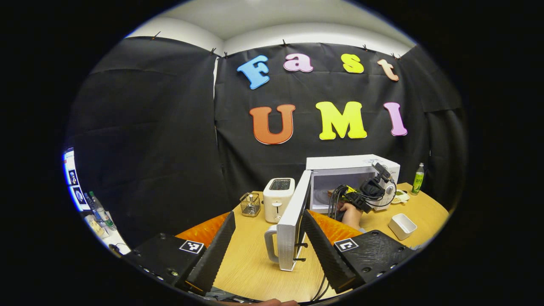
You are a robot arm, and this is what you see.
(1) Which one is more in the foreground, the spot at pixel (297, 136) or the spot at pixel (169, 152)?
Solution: It looks like the spot at pixel (169, 152) is nearer.
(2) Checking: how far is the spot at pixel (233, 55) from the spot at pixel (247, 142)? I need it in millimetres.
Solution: About 990 millimeters.
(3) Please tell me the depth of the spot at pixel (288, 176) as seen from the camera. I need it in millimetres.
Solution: Maybe 928 millimeters.
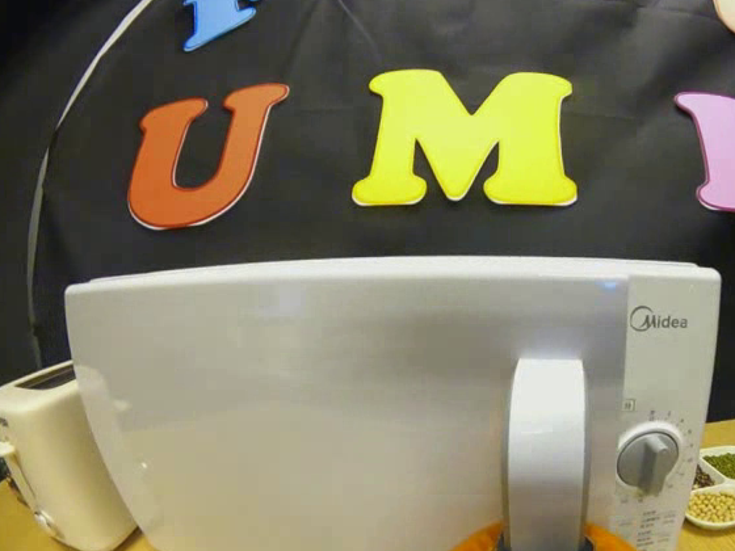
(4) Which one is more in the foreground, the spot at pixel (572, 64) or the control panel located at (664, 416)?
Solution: It looks like the control panel located at (664, 416) is nearer.
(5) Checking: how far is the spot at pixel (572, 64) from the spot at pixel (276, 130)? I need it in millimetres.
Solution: About 536 millimeters.
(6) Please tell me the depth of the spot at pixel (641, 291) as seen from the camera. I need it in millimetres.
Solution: Maybe 173 millimeters.
